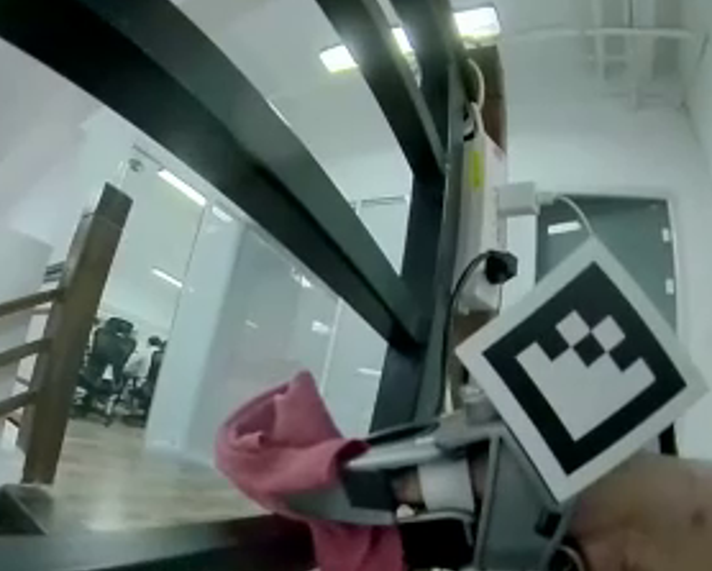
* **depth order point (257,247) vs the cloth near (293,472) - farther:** Point (257,247)
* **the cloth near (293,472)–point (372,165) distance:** 320 centimeters
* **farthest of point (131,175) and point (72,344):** Point (131,175)
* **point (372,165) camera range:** 320 centimeters
